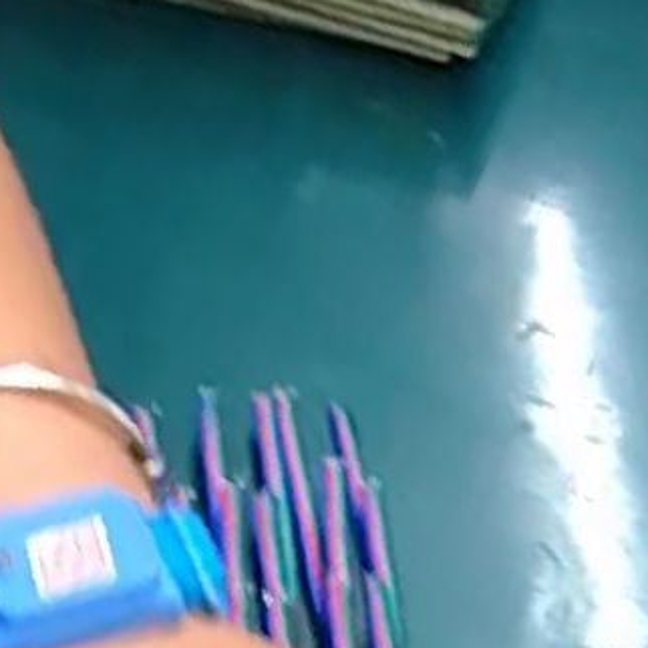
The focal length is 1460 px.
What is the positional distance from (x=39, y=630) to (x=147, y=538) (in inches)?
1.09

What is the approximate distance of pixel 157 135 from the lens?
19.84 inches

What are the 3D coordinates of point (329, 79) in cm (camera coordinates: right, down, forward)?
(0.2, -8.2, 49.6)

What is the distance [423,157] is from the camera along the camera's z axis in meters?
0.475

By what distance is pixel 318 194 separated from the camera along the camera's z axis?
18.90 inches

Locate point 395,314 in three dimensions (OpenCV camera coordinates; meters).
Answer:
(0.023, -0.003, 0.470)

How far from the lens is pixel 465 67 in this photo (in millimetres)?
488

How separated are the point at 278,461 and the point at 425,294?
0.110 metres

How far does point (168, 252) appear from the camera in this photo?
49.8 centimetres

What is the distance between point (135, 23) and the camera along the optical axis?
0.514 m

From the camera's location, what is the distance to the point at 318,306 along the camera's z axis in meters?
0.480

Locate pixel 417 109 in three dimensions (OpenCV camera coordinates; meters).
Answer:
(0.031, -0.071, 0.484)

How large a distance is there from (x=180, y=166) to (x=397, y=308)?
0.092m

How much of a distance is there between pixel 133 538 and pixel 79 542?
10mm

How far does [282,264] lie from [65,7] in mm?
124

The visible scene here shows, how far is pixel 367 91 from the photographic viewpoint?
49.2 centimetres

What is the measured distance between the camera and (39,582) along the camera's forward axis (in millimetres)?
261
